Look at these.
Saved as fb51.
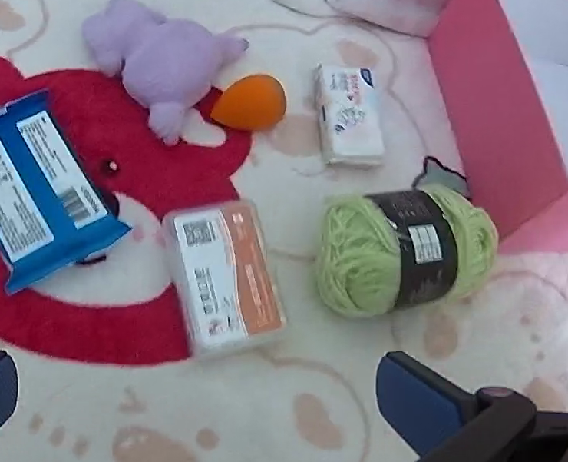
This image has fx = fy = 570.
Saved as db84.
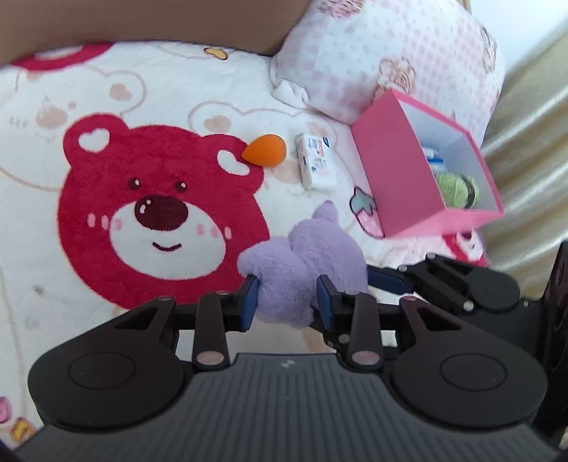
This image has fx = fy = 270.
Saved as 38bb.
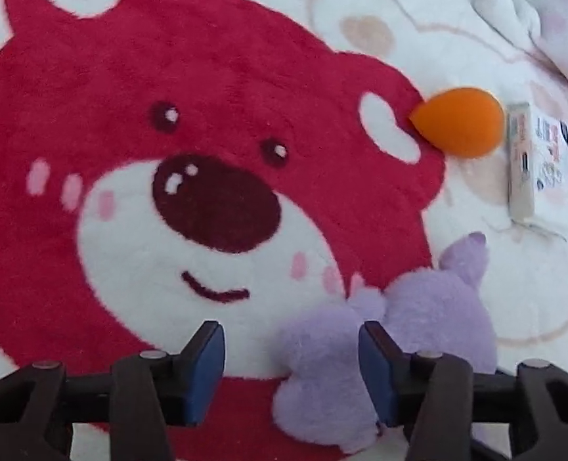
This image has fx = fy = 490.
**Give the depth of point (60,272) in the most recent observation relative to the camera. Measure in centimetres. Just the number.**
16.5

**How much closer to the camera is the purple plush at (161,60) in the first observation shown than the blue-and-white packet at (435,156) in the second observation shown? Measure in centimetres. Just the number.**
12.9

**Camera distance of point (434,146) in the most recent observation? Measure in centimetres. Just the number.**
25.6

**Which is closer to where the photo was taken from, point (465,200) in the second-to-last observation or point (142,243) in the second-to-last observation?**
point (142,243) in the second-to-last observation

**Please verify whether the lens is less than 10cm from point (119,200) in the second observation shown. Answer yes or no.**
no

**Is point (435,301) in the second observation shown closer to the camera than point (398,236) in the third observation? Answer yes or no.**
yes

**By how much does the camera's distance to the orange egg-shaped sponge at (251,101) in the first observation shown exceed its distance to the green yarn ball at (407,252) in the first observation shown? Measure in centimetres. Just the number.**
6.8

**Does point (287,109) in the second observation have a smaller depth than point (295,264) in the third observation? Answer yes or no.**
no

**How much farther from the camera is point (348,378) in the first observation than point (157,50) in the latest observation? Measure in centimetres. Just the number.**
15.1

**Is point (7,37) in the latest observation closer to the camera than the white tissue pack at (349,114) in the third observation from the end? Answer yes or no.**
yes

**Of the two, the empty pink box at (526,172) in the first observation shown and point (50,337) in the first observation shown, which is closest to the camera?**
point (50,337) in the first observation shown

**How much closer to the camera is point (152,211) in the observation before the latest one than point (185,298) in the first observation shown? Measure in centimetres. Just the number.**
9.2

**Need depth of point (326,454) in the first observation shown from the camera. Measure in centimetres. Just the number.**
33.1

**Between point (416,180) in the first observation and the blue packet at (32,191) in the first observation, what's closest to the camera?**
blue packet at (32,191) in the first observation

